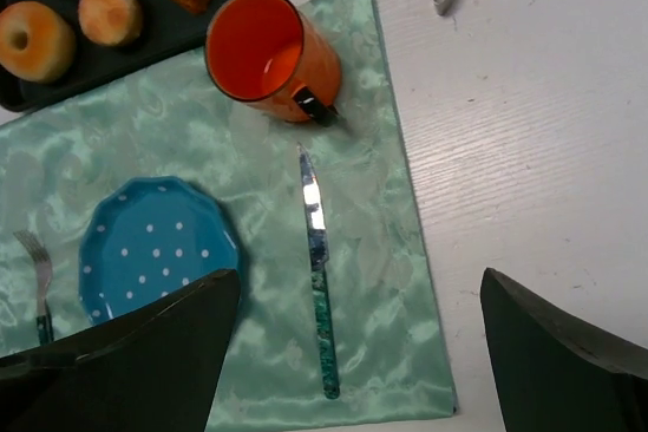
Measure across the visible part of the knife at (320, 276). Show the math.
Real size ≈ 22.2 cm
Edges: (308, 156), (333, 399)
Size in the image = sqrt((333 - 308)^2 + (399 - 156)^2) = 244 px
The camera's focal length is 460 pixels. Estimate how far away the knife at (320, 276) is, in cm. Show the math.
Distance from the camera = focal length * real size / size in the image = 460 * 22.2 / 244 = 41.9 cm
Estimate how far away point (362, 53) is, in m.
0.410
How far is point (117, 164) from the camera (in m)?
0.492
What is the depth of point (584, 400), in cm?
7.7
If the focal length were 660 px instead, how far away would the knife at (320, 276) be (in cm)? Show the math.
Distance from the camera = focal length * real size / size in the image = 660 * 22.2 / 244 = 60.0 cm
